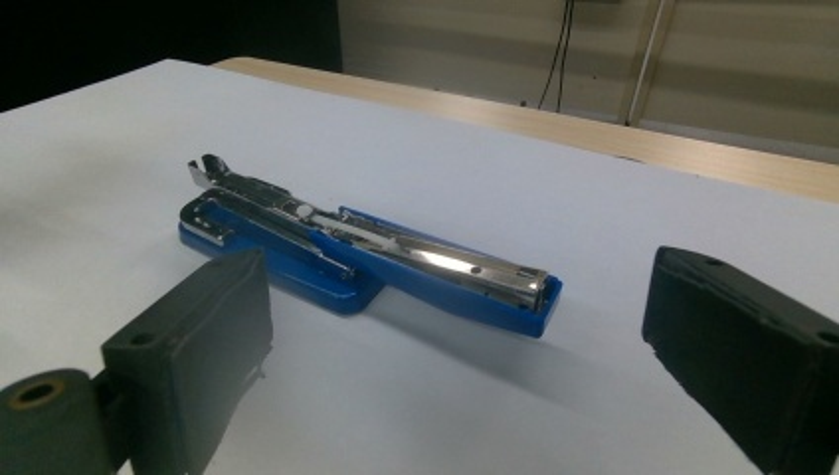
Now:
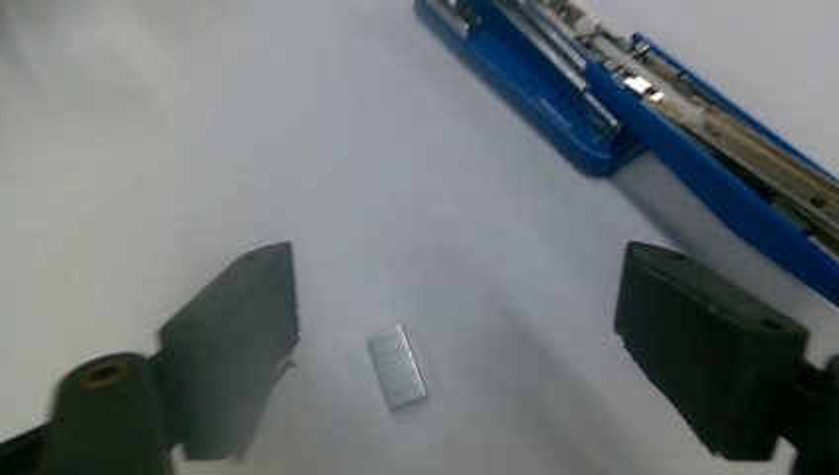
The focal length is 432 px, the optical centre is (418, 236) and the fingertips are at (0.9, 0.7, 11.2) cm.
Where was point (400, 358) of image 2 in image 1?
out of view
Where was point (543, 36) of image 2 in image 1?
[279, 227]
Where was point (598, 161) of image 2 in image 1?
[348, 300]
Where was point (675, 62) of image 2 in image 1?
[370, 216]
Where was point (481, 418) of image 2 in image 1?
out of view
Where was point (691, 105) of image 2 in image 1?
[386, 238]
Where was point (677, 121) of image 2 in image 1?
[379, 250]
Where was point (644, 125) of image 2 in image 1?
[362, 261]
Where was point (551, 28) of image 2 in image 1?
[281, 220]
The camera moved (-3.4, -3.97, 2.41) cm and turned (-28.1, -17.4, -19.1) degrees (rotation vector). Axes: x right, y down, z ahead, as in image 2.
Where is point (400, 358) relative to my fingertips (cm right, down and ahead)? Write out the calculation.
Match in image 1: out of view, so can't triangulate
Depth ≈ 14.2 cm
Right of the camera = (x - centre x) · depth / focal length = (400 - 418) · 14.2 / 432 = -0.6 cm
Down from the camera = (y - centre y) · depth / focal length = (358 - 236) · 14.2 / 432 = 4.0 cm
Offset = (right, down, depth) - fingertips = (-0.6, 4.0, 14.2) - (0.9, 0.7, 11.2) = (-1.5, 3.3, 3.0) cm
Between the fingers? no
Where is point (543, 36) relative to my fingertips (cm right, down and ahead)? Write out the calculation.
Match in image 1: (279, 227)
Lens distortion: small
With the camera's turn undone = (279, 227) rotated by (28.1, 17.4, 19.1) degrees = (454, -28)
Disparity in x = 454 - 543 = -89 px
Pixels from centre = 454 - 418 = 36 px
Depth = (focal length · move right - pixels from centre · move ahead) / disparity = (432 · (-3.4) - 36 · 2.41) / (-89) = (-1468.8 - 86.76) / (-89) = -1555.56 / (-89) = 17.5 cm
Right of the camera = (x - centre x) · depth / focal length = (543 - 418) · 17.5 / 432 = 5.1 cm
Down from the camera = (y - centre y) · depth / focal length = (36 - 236) · 17.5 / 432 = -8.1 cm
Offset = (right, down, depth) - fingertips = (5.1, -8.1, 17.5) - (0.9, 0.7, 11.2) = (4.2, -8.8, 6.3) cm
Between the fingers? no
